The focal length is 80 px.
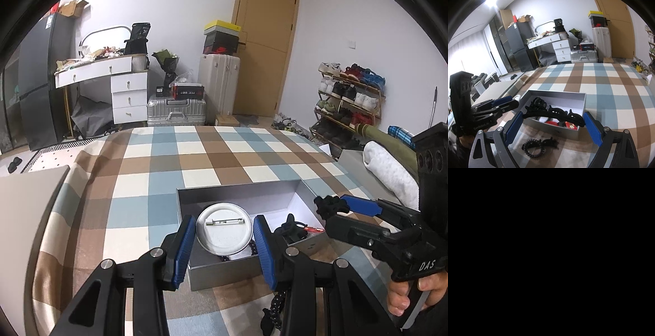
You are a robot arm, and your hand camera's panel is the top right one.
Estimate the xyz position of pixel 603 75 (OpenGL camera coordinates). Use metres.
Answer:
(0.235, 0.070, -0.324)

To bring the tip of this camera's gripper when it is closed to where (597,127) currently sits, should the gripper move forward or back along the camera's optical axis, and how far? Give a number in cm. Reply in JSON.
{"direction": "back", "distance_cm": 5.8}

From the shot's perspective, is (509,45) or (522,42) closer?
(522,42)

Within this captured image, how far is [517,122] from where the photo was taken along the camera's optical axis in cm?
8.8

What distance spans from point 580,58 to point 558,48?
53.7 cm

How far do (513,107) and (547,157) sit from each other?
138 mm

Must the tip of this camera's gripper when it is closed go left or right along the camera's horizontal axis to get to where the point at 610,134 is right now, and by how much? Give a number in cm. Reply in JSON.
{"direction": "right", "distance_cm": 5.4}

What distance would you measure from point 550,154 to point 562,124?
8.1 centimetres

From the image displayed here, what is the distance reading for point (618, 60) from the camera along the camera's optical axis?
51.21 inches

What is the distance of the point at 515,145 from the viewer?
0.545 ft

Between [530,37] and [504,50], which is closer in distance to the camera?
[530,37]

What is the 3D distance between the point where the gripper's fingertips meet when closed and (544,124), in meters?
0.044

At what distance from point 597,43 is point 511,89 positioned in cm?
149.0

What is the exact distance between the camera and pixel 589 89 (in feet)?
0.909

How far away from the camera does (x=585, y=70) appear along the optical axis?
0.397 meters

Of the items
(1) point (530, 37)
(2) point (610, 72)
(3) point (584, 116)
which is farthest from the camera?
(1) point (530, 37)

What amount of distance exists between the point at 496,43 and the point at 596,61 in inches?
117.60

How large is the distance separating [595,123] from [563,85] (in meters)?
0.273

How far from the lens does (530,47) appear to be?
167.5 centimetres

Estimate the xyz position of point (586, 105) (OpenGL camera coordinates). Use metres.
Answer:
(0.101, -0.047, -0.226)

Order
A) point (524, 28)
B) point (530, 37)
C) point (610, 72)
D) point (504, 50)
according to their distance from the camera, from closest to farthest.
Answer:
point (610, 72)
point (524, 28)
point (530, 37)
point (504, 50)

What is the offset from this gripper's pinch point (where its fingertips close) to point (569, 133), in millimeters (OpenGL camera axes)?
(29, -47, -4)

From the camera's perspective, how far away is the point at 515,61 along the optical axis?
7.185 ft

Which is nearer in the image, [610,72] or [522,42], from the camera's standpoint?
[610,72]

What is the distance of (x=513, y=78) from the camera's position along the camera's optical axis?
206.9cm

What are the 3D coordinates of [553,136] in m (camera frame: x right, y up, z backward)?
(-0.001, -0.118, -0.175)

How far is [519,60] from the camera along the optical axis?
197.5cm
